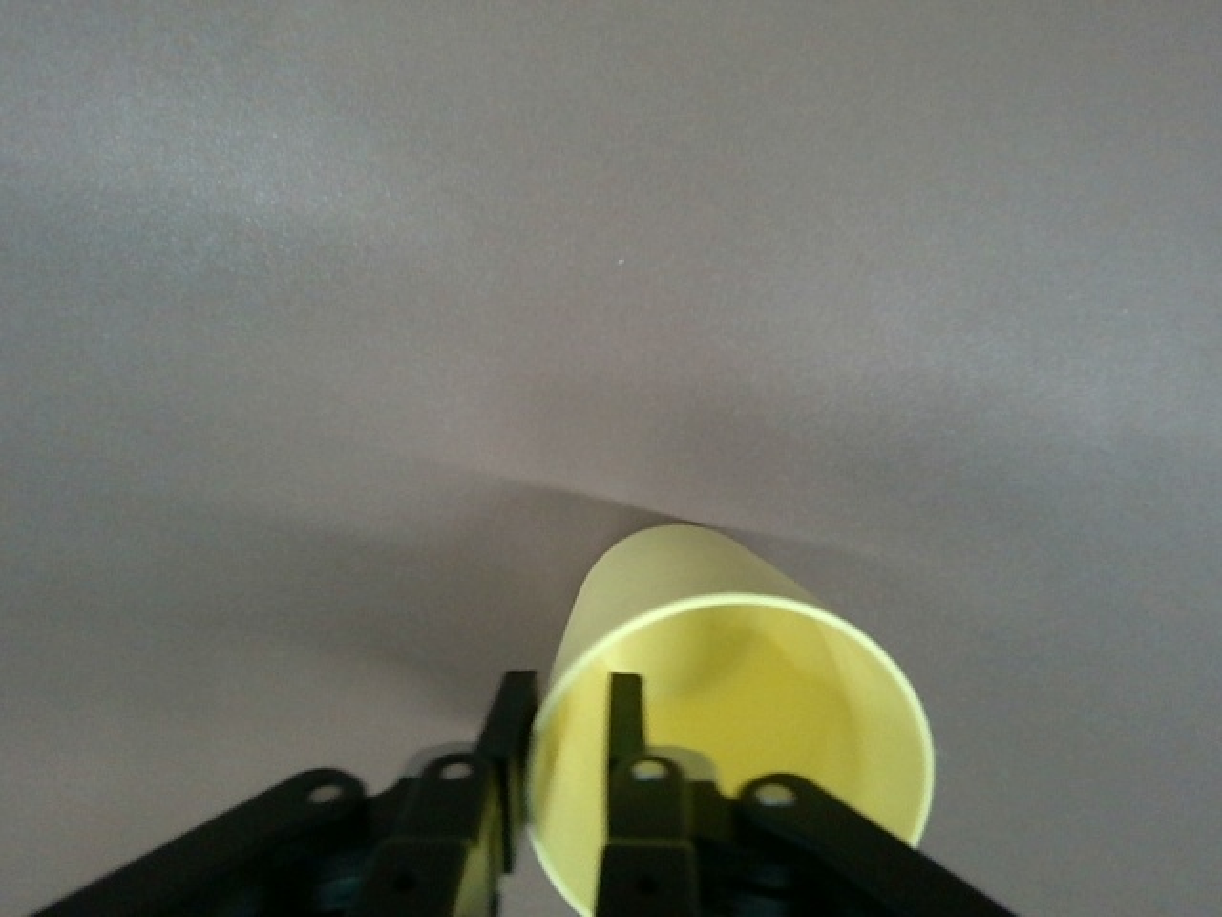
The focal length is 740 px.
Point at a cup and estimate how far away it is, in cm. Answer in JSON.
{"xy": [764, 698], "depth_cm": 19.5}
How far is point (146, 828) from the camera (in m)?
0.223
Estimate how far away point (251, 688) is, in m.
0.214
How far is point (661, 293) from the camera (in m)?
0.195
